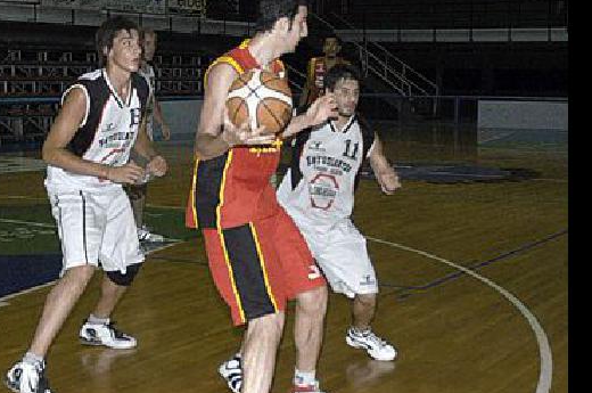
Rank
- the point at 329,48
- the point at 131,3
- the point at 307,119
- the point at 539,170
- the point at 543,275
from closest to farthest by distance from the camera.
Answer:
1. the point at 307,119
2. the point at 543,275
3. the point at 329,48
4. the point at 539,170
5. the point at 131,3

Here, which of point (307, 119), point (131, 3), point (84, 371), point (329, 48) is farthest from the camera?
point (131, 3)

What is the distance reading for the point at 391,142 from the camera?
22581 millimetres

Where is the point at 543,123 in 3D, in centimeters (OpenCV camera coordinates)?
(572, -169, 2708)

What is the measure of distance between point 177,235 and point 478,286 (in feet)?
10.8

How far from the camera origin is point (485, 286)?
8449mm

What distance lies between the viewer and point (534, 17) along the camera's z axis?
103 feet

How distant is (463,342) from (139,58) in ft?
8.55

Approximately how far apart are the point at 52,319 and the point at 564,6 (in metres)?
27.4

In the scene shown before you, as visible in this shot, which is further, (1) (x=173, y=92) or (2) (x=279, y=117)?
(1) (x=173, y=92)

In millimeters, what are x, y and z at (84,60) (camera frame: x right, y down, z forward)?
(-4682, -3005, 25531)

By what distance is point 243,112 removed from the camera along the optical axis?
431 centimetres

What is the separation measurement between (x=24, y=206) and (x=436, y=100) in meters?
19.7

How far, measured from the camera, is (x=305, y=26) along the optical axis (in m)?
4.57

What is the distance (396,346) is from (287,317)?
1.01 m

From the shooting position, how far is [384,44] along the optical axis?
31654mm

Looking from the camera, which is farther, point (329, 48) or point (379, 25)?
point (379, 25)

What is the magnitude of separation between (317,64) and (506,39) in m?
17.1

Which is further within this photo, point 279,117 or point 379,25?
point 379,25

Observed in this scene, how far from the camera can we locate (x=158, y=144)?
21.6 m

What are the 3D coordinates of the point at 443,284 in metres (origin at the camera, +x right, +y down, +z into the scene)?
(1.07, 0.64, 8.52)

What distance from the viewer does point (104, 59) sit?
18.6ft

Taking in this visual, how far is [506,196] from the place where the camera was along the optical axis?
14126 millimetres
